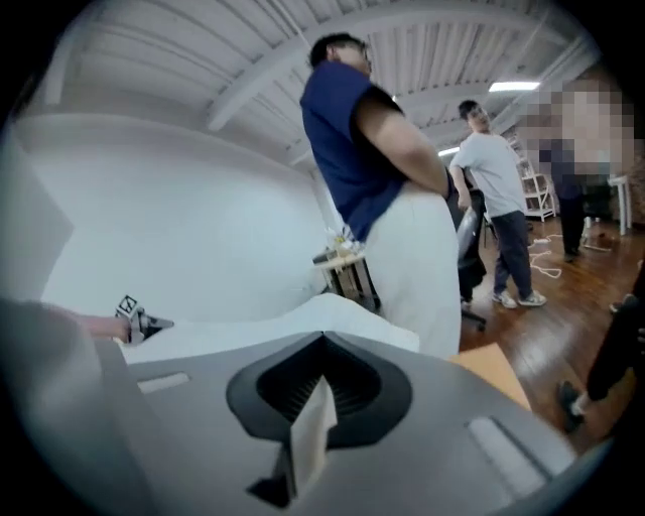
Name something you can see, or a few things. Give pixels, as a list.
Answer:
- cloth (253,328)

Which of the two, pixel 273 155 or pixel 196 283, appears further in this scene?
pixel 273 155

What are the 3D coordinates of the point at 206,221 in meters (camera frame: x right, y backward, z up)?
(-1.122, -1.198, 0.357)

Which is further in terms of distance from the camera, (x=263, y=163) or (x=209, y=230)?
(x=263, y=163)

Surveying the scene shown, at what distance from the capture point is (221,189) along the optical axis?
1403 millimetres

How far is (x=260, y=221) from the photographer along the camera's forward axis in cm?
187.4

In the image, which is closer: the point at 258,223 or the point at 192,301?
the point at 192,301

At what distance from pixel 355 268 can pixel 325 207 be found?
2.492 m

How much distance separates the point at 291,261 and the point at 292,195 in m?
1.418

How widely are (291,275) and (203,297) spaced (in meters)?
1.256

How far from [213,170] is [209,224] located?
682mm

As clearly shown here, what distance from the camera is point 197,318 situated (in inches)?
36.87

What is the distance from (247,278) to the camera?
1.495 meters

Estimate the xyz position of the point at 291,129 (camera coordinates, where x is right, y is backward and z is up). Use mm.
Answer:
(-561, -2080, 2194)

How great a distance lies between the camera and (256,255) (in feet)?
5.533

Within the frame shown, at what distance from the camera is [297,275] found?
2.308 meters

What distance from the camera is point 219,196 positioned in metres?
1.376

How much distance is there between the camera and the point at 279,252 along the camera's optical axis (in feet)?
6.812
